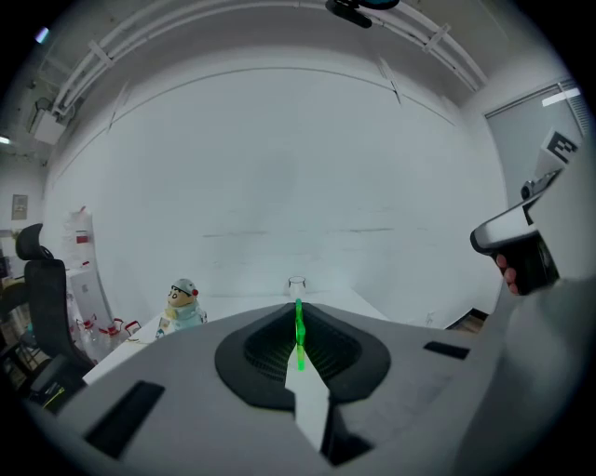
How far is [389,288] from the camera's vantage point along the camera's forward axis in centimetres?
66.5

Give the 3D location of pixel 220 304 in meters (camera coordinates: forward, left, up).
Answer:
(0.556, 0.343, -0.304)

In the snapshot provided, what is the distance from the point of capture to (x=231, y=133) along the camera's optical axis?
0.504 m

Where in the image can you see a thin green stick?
[299,333]

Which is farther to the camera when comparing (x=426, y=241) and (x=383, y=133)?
(x=426, y=241)

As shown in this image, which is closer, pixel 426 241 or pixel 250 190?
pixel 250 190

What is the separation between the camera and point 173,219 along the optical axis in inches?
20.70

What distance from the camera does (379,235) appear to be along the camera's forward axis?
24.52 inches

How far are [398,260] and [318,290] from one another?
0.452 m

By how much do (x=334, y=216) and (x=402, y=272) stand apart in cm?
51.6

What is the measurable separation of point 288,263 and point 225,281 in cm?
29.9

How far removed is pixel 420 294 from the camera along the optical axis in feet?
2.238

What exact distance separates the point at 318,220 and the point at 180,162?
0.696 metres

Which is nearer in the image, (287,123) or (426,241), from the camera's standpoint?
(287,123)

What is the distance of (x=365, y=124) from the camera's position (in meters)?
0.540

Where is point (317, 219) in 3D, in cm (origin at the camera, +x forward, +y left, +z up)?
(59.1, -9.0, 7.6)

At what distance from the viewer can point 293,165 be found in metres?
0.550

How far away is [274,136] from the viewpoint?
52.4 centimetres
